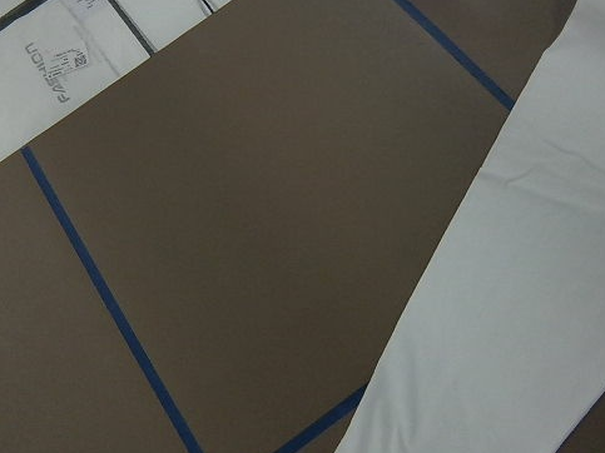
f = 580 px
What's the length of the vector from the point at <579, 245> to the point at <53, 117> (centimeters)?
61.7 cm
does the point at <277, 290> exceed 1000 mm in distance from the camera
no
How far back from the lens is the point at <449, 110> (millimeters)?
542 mm
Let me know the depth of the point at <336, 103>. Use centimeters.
56.2 cm
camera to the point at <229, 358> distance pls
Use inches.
19.8 in
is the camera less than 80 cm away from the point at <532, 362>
yes
